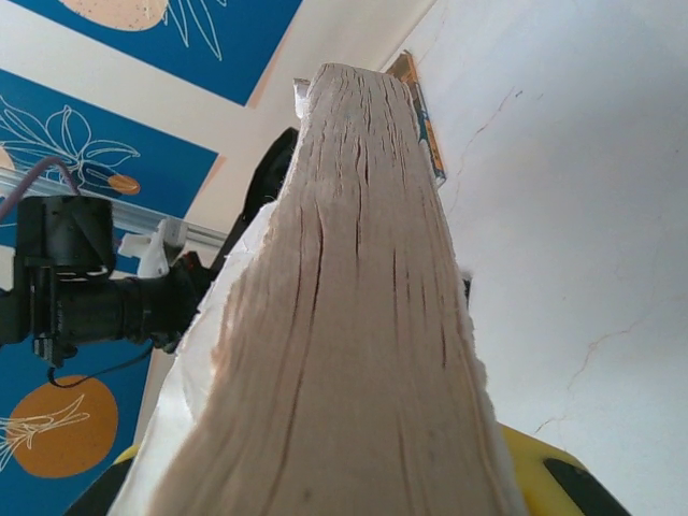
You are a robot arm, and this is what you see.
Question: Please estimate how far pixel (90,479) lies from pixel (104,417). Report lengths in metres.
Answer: 0.097 metres

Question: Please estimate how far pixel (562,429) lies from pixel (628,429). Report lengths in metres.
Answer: 0.035 metres

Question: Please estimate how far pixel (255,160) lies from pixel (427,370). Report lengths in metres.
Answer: 0.769 metres

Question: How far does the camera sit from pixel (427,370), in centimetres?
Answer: 6.0 centimetres

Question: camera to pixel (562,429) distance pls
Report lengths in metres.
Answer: 0.241 metres

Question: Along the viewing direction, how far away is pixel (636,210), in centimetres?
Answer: 23.8 centimetres

